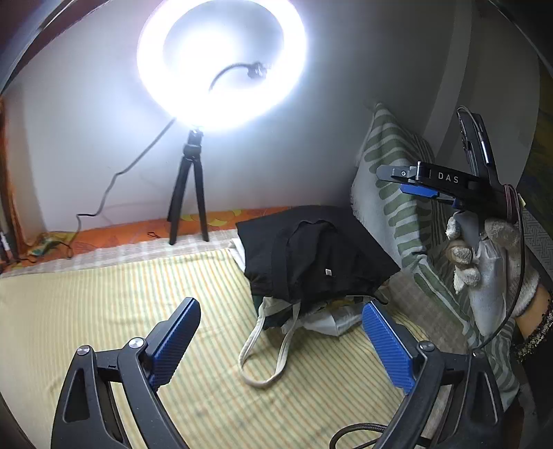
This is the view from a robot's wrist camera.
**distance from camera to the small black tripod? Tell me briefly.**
349 millimeters or so.

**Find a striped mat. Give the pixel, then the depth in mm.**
column 121, row 304, 232 millimeters

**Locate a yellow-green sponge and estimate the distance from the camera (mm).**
I can't find the yellow-green sponge in this picture.

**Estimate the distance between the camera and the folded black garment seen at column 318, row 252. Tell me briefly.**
Somewhere near 311 millimeters.

